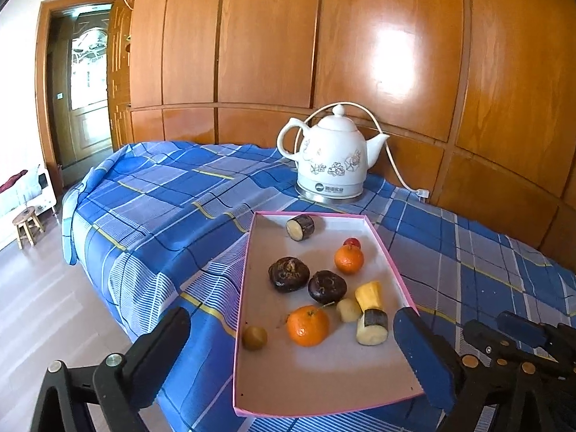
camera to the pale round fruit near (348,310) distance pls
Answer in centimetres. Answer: 24
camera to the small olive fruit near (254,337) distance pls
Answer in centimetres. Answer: 21
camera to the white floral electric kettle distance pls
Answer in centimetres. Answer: 44
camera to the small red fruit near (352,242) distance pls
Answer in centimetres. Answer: 34
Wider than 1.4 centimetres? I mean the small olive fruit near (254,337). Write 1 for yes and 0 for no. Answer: 1
